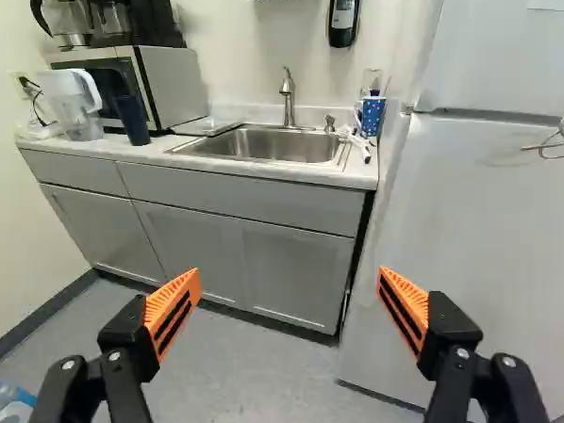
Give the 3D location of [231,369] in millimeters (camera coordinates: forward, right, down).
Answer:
(863, -202, 634)

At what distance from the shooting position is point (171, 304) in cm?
13.6

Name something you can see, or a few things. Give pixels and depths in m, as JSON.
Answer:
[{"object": "grey cabinets", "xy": [260, 261], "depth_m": 0.823}, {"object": "microwave", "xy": [157, 82], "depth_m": 0.892}, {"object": "pale-topped bench", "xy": [340, 174], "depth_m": 0.594}]

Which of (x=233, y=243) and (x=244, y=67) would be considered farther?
(x=244, y=67)

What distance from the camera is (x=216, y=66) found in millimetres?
1117

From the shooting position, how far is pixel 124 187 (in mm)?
855

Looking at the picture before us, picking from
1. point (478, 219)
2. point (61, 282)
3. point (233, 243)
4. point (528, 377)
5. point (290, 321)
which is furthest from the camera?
point (61, 282)

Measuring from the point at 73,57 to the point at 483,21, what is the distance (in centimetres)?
126.0

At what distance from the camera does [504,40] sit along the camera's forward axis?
0.289m

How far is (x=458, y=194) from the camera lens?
39.5 centimetres

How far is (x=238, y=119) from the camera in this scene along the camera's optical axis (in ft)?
3.847

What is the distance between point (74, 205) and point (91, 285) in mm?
523

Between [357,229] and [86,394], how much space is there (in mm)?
626

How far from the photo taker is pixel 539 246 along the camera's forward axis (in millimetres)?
382

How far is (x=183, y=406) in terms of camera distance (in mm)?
759

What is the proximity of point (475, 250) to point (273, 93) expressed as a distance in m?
1.019

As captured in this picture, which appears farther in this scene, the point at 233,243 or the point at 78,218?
the point at 78,218

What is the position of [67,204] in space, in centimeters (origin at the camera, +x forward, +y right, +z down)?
(103.0, -97.8, -2.9)
